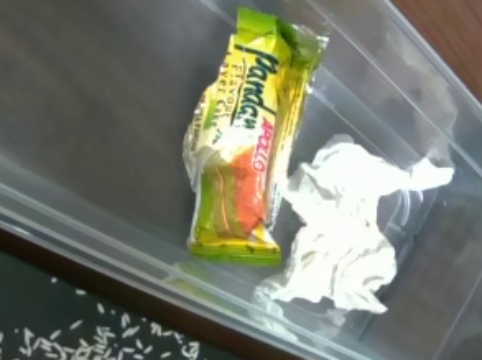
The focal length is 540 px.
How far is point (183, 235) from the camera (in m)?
0.295
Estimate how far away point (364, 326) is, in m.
0.370
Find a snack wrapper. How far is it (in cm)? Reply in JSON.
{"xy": [252, 104], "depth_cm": 24.5}
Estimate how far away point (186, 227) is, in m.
0.295
